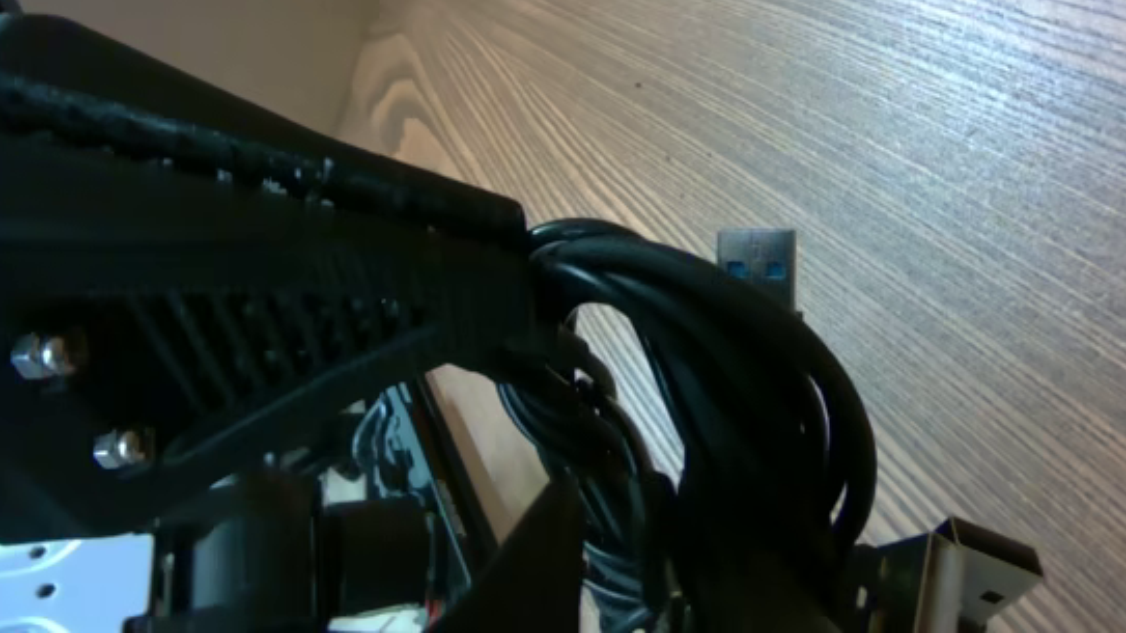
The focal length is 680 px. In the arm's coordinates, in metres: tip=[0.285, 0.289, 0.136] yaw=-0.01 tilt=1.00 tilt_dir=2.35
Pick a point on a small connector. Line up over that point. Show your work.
Small connector: pixel (757, 250)
Going straight down, the gripper lands at: (1020, 454)
Error right in the picture ≈ 0.014 m (as if seen from straight overhead; perspective puts the point's pixel left of the landing spot)
Error up in the picture ≈ 0.037 m
Picture right, in the arm's axes = (cos(yaw), sin(yaw)) = (cos(-0.01), sin(-0.01)) = (1.000, -0.010)
Picture up, in the arm's axes = (-sin(yaw), cos(yaw)) = (0.010, 1.000)
Move = error right × picture right + error up × picture up = 0.014 × (1.000, -0.010) + 0.037 × (0.010, 1.000) = (0.014, 0.037) m
Target = tip + move = (0.285, 0.289) + (0.014, 0.037) = (0.299, 0.326) m
Length of the move = √(0.014² + 0.037²) = 0.040 m
Lined up before the move (within 0.02 m)? 0.040 ≥ 0.02, so no
